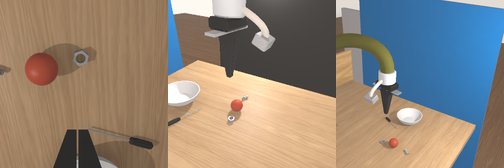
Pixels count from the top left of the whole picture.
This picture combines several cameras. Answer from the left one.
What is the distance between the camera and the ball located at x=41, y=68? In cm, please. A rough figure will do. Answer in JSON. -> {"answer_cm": 23}
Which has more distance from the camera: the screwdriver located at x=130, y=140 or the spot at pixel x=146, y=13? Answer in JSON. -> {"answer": "screwdriver located at x=130, y=140"}
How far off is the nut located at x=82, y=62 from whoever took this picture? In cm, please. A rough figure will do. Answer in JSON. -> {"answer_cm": 26}
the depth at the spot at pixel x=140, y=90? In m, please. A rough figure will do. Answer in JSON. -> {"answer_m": 0.29}
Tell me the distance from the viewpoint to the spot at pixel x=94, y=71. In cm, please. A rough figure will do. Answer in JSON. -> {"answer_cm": 28}
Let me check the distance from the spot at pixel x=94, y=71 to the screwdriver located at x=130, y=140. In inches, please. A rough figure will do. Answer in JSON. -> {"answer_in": 5}
